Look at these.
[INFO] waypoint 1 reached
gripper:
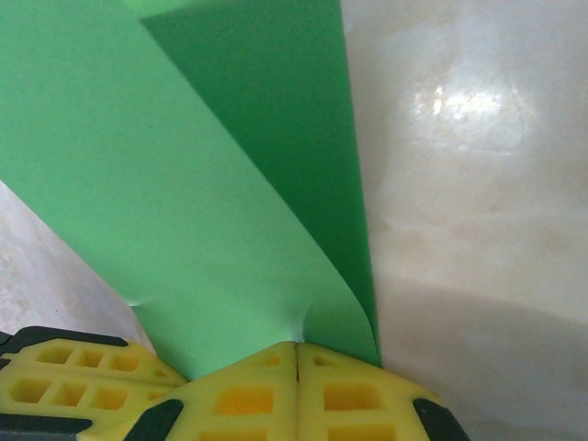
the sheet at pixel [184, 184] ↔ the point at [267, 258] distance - 27 mm
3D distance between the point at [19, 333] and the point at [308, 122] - 141 mm
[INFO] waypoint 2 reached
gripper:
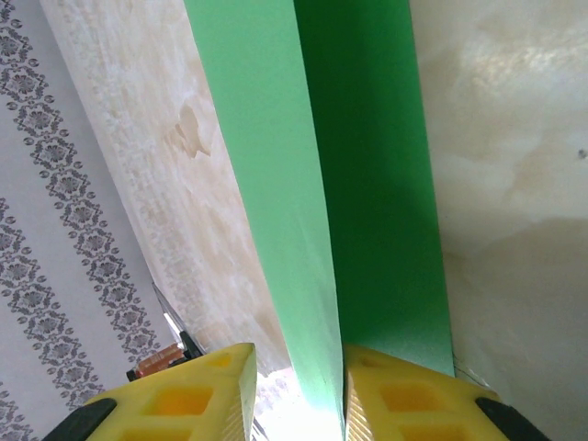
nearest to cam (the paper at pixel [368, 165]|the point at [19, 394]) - The paper at pixel [368, 165]
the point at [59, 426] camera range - 57 mm
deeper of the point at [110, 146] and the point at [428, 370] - The point at [110, 146]
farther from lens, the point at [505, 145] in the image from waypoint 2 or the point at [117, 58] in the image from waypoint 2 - The point at [117, 58] in the image from waypoint 2
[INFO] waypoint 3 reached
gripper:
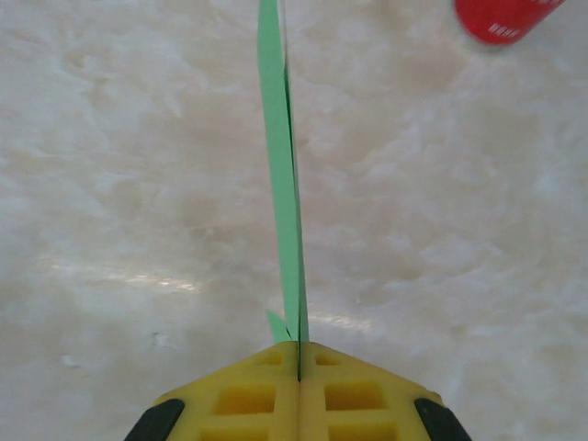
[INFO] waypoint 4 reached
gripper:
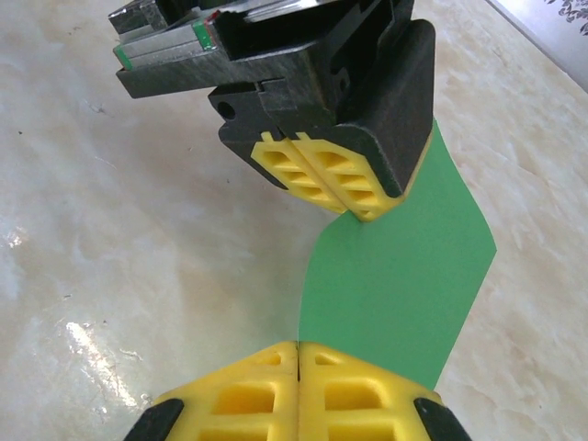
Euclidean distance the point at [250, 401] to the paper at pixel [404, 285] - 121 mm
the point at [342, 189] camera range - 117 mm
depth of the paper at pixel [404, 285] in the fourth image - 176 mm
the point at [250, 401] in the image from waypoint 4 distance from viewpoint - 73 mm
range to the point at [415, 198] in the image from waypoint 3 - 257 mm
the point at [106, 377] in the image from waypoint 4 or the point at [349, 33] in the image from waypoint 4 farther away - The point at [106, 377] in the image from waypoint 4
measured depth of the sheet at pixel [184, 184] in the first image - 87 mm
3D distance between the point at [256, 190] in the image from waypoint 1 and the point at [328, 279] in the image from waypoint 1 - 24 mm
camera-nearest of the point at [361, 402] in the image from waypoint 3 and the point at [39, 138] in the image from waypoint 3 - The point at [361, 402] in the image from waypoint 3
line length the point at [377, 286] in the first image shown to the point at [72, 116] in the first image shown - 89 mm
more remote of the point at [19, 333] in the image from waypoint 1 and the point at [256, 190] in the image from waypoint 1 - The point at [19, 333] in the image from waypoint 1
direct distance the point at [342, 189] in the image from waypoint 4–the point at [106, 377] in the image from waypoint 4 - 103 mm
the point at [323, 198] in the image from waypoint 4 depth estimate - 134 mm
